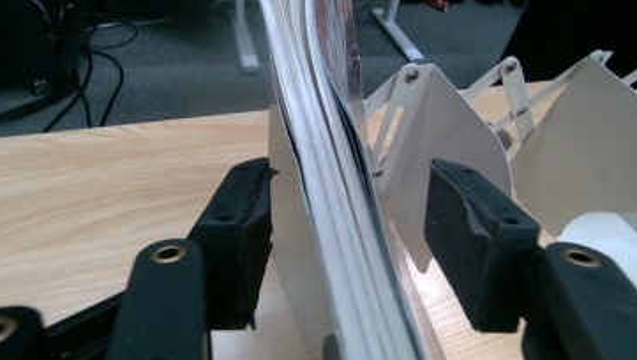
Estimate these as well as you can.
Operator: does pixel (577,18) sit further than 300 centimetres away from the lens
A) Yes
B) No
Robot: B)
